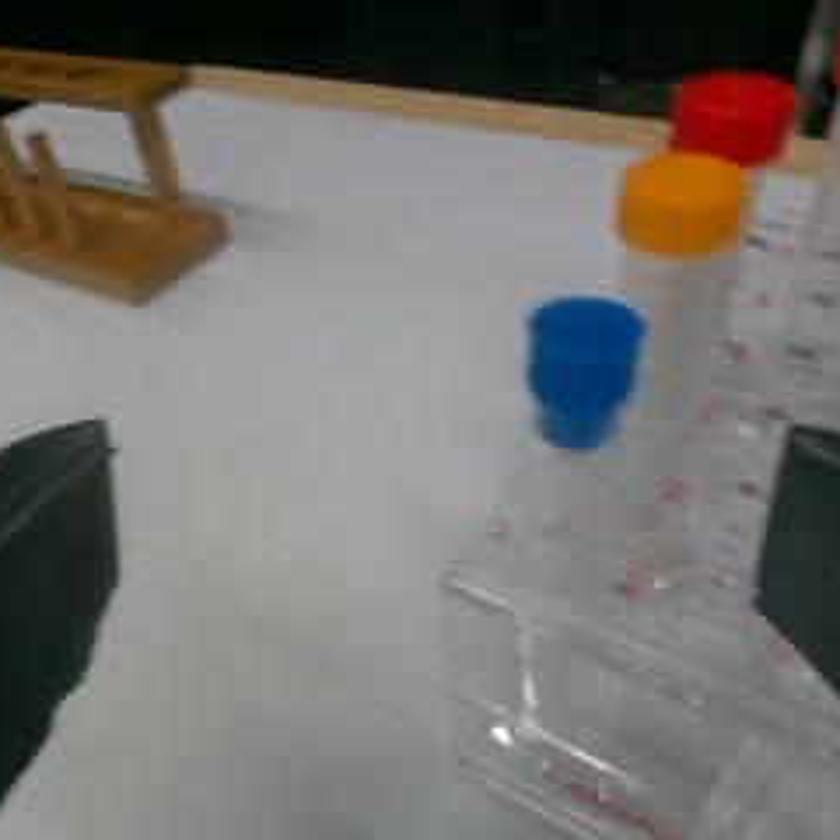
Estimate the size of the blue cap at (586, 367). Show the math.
Actual size ≈ 2.2 cm
Opposite edges: (586, 299), (586, 446)
Size in the image = 446 - 299 = 147 px
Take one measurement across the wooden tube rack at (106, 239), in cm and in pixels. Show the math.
Actual size ≈ 10.0 cm
Opposite edges: (16, 263), (37, 54)
Size in the image = √((37 - 16)² + (263 - 54)²) = 210 px
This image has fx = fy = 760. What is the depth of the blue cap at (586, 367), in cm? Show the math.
Distance = focal length · actual size / size in the image = 760 · 2.2 / 147 = 11.4 cm
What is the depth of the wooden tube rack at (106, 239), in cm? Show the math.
Distance = focal length · actual size / size in the image = 760 · 10.0 / 210 = 36.2 cm
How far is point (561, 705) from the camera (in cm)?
14.2
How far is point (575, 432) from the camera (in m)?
0.11
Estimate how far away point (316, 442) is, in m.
0.27
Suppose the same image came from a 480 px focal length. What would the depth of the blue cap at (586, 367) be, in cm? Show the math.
Distance = focal length · actual size / size in the image = 480 · 2.2 / 147 = 7.2 cm
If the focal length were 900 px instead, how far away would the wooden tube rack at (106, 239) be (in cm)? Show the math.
Distance = focal length · actual size / size in the image = 900 · 10.0 / 210 = 42.9 cm
